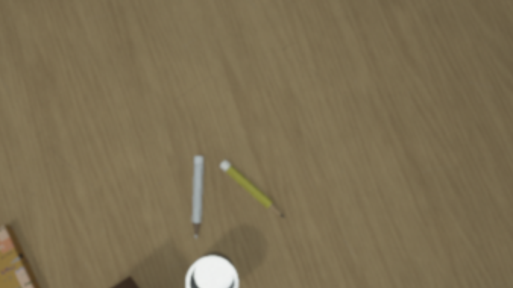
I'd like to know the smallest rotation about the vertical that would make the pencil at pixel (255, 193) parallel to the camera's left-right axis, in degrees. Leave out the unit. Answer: 41
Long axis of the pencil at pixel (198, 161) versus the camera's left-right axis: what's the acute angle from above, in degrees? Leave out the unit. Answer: 89
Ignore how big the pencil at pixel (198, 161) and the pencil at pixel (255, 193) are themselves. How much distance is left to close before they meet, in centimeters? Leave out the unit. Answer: 1.9
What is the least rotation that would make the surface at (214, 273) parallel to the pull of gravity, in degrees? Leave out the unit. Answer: 90
